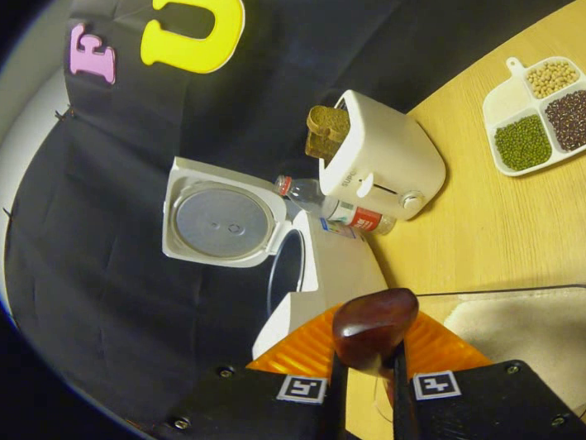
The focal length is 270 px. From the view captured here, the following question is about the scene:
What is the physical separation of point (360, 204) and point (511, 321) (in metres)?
0.268

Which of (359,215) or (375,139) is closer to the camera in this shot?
(375,139)

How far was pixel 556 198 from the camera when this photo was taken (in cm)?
16.9

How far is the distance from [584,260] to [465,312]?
152 millimetres

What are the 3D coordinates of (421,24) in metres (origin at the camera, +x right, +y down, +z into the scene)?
(0.205, -0.406, 0.317)

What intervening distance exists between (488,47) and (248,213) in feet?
1.944

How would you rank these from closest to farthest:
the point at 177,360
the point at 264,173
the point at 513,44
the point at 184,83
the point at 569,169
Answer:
the point at 569,169 < the point at 513,44 < the point at 184,83 < the point at 264,173 < the point at 177,360

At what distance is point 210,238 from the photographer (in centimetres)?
51.4

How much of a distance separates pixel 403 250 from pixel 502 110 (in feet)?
0.958

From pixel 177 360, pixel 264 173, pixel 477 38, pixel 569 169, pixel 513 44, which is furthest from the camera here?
pixel 177 360

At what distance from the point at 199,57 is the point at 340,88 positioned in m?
0.371

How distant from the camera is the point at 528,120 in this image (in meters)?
0.201

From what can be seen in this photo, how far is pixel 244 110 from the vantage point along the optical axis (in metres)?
0.651

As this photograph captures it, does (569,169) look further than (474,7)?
No

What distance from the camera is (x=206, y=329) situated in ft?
3.968

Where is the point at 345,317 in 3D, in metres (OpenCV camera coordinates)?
(0.016, 0.039, 0.086)

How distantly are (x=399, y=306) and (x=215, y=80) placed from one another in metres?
0.706

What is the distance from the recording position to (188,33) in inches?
17.76

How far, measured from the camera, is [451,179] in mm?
334

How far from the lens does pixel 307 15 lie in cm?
37.5

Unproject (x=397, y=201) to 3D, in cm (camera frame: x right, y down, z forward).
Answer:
(14.8, -2.9, 35.5)

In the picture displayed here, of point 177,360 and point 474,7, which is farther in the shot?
point 177,360

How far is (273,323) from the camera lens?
0.316 meters
